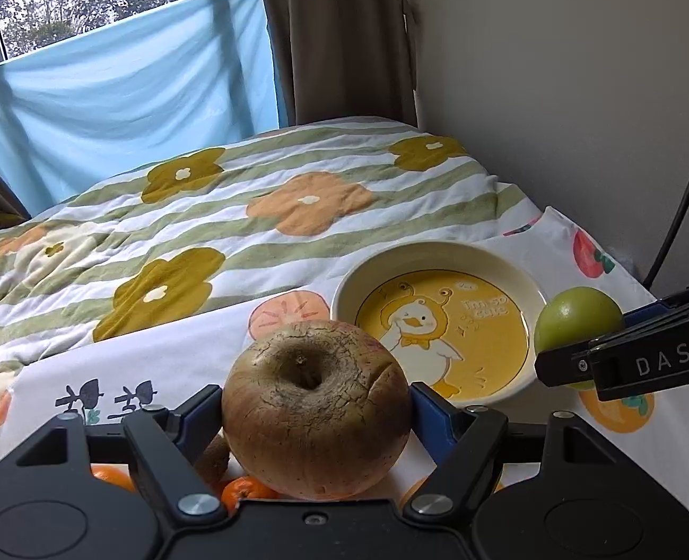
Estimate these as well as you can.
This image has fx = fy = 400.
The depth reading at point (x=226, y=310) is 0.406 m.
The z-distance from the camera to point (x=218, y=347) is 0.367 m.
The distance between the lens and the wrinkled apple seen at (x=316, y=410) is 0.117 m.
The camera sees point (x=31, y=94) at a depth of 1.048 m.
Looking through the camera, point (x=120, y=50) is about 1.133 m away.
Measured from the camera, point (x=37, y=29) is 0.928 m away.
